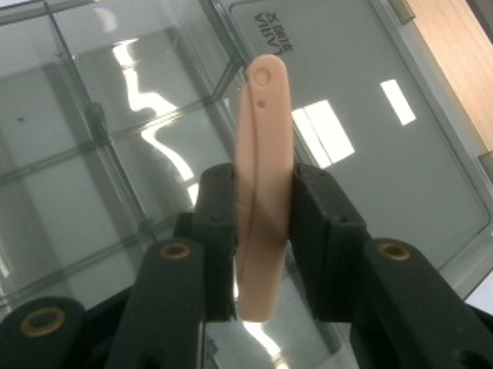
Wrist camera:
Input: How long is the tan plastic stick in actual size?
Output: 6.8 cm
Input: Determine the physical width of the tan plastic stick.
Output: 1.3 cm
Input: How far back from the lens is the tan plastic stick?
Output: 8.2 cm
